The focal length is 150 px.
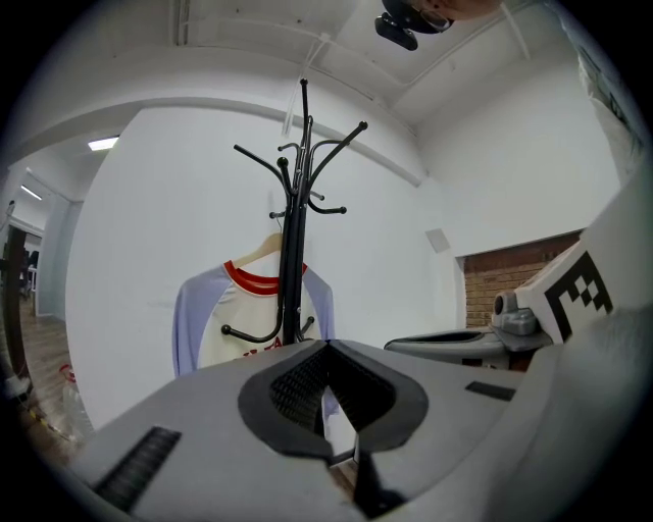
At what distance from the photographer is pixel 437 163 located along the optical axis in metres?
1.320

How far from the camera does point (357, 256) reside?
838 millimetres

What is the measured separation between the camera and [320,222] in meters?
0.771

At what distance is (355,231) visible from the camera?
865 millimetres

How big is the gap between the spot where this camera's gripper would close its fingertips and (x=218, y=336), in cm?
29.8

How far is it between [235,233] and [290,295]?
0.425 metres

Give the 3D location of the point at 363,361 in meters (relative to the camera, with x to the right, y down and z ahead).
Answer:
(0.020, 0.055, 0.074)

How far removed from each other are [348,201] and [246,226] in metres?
0.591

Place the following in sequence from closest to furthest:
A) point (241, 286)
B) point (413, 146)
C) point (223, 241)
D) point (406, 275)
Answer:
point (241, 286) → point (223, 241) → point (406, 275) → point (413, 146)

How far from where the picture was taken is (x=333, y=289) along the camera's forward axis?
732mm

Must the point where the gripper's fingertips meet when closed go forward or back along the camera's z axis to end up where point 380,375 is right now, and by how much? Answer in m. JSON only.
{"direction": "back", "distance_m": 0.051}

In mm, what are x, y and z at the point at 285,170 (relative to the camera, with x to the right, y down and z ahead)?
(-85, -180, 276)

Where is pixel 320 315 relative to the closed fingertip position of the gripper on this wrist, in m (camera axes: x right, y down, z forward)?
(-0.030, 0.130, 0.382)

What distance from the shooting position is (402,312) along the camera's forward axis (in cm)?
92.6

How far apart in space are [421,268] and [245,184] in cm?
130.7

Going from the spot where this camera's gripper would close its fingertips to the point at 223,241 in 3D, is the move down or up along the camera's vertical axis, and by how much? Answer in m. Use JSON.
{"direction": "up", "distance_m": 0.131}

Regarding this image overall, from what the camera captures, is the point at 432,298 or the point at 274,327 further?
the point at 432,298

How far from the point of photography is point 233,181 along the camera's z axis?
600 millimetres

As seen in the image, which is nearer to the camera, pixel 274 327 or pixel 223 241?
pixel 274 327

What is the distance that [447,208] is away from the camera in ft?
4.031

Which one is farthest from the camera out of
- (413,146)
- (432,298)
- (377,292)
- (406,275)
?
(413,146)

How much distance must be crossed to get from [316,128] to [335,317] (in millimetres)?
1204

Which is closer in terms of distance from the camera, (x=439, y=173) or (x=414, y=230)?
(x=414, y=230)

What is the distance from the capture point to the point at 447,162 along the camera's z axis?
122.8cm

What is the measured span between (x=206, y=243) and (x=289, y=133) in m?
0.819

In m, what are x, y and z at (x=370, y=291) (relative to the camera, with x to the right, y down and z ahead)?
(0.243, 0.173, 0.837)

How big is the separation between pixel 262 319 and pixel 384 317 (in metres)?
0.735
